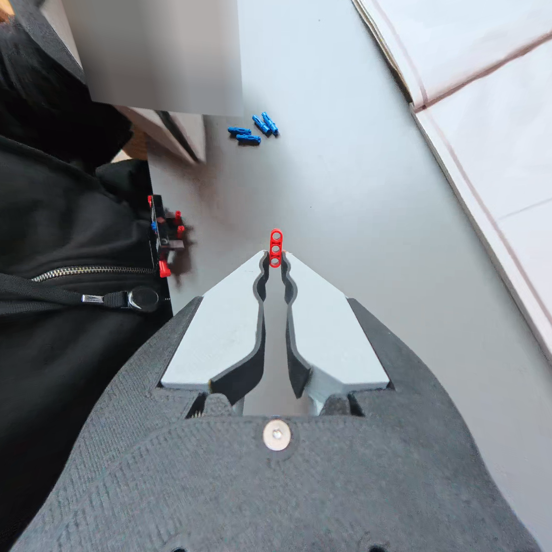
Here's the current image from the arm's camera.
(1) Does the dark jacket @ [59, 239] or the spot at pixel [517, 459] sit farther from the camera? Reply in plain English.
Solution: Measured from the camera, the farther of the dark jacket @ [59, 239] and the spot at pixel [517, 459] is the dark jacket @ [59, 239].
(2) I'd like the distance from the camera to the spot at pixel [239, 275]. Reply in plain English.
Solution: The estimated depth of the spot at pixel [239, 275] from the camera is 10.9cm.
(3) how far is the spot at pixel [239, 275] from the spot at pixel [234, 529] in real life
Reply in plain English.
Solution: The spot at pixel [234, 529] and the spot at pixel [239, 275] sit about 8.3cm from each other.
